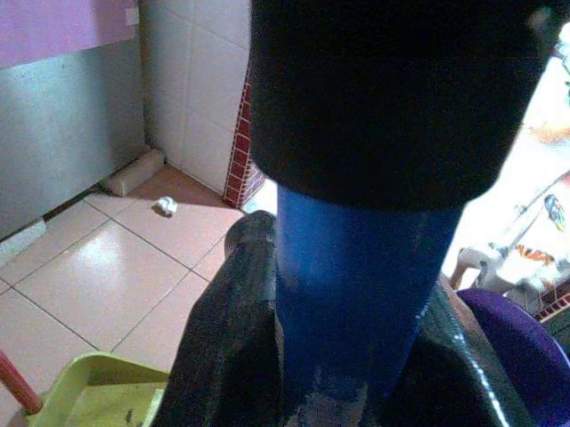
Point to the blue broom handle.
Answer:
[353,294]

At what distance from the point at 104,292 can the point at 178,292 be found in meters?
0.171

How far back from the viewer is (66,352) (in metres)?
0.768

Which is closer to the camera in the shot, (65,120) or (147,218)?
(65,120)

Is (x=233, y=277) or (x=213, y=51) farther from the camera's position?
(x=213, y=51)

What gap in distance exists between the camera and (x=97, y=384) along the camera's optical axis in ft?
2.403

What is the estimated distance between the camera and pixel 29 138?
75.9 cm

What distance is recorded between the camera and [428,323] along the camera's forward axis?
6.2 cm

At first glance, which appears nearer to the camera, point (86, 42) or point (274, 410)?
point (274, 410)

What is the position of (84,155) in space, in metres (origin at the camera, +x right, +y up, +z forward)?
(-0.499, 0.132, 0.907)

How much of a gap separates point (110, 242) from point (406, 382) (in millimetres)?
1034

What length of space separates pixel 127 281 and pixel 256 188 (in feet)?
1.672

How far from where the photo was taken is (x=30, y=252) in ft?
2.947

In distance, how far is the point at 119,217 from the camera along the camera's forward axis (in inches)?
40.77

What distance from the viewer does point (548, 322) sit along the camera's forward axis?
3.043 feet

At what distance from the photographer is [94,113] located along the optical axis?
875mm

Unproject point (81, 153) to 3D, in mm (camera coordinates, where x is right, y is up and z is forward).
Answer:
(-499, 135, 895)

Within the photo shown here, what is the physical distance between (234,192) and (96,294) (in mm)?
481
